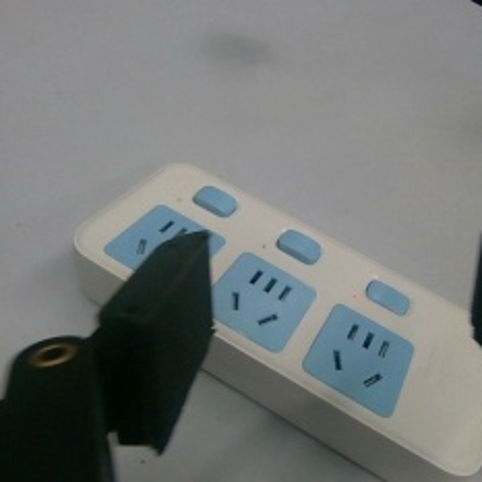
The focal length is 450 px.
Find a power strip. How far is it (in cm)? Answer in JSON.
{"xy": [342, 344], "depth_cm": 16.2}
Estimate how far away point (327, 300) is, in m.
0.17
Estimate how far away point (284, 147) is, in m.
0.28
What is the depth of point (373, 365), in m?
0.16
